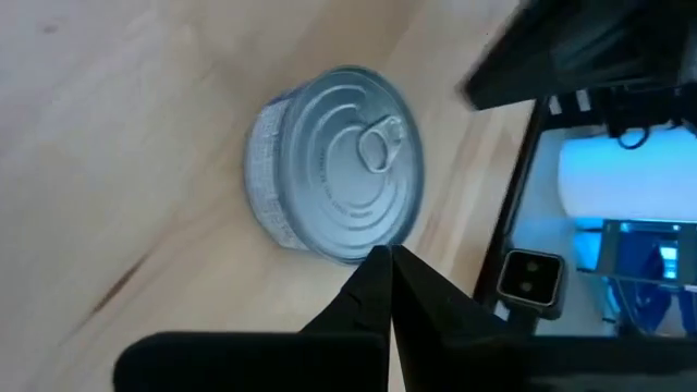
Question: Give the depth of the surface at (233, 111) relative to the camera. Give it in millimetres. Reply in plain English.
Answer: The depth is 150 mm.

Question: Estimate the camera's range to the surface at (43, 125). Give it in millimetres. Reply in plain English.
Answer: About 106 mm from the camera.

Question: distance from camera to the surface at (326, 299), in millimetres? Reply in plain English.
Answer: 191 mm from the camera.

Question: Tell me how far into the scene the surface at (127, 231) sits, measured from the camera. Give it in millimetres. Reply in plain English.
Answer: I'd estimate 123 mm.

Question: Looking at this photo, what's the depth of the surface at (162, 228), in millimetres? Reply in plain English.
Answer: Around 131 mm.

